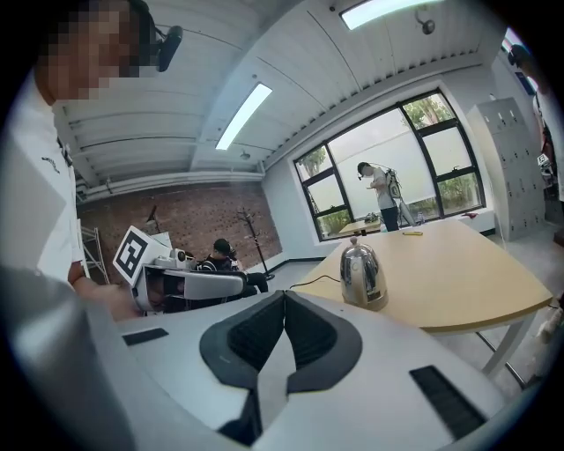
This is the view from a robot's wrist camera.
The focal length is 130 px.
<question>distance from camera to point (245, 214), in cm? Answer in JSON.</question>
<answer>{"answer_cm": 280}</answer>
<question>Tell me the distance between the camera and point (356, 158). [cm] Answer in JSON.</question>
<answer>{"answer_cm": 229}</answer>
<question>How far is it from point (274, 205) over to point (289, 152), in cm? Answer in JSON.</question>
<answer>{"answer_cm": 144}</answer>
